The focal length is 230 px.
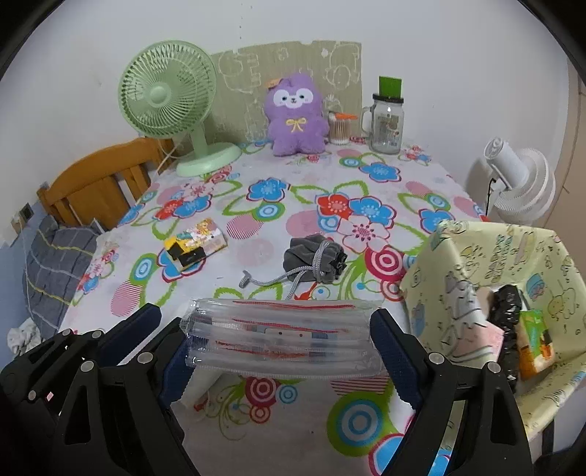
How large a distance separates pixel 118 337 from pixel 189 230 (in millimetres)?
205

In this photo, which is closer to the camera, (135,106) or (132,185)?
(135,106)

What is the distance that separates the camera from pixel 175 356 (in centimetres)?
7.4

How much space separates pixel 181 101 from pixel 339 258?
394 millimetres

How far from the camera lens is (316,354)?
0.094 metres

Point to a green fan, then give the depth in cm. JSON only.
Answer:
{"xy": [172, 95], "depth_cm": 29.9}

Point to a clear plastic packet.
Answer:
(278, 331)

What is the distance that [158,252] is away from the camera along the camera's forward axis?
29.4cm

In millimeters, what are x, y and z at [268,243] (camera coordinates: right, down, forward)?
(-29, -10, 285)

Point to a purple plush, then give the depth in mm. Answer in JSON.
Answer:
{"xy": [297, 114], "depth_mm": 431}

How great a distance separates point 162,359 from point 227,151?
0.527 meters

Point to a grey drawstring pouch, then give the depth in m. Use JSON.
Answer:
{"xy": [315, 258], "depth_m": 0.213}

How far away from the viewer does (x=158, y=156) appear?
1.842 ft

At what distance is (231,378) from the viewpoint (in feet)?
0.558

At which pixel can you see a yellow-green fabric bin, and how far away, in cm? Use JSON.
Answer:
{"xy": [476, 271], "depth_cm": 15.9}

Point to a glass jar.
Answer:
(386, 125)

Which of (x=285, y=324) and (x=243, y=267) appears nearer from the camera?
(x=285, y=324)

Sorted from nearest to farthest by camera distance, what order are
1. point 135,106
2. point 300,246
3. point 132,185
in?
point 300,246 < point 135,106 < point 132,185

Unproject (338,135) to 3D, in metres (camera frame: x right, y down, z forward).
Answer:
(0.119, -0.288, 0.501)

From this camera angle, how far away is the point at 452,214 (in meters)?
0.296

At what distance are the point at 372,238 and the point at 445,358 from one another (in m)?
0.219

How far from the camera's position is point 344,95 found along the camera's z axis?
0.488 m

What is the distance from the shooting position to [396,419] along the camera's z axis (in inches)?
5.10
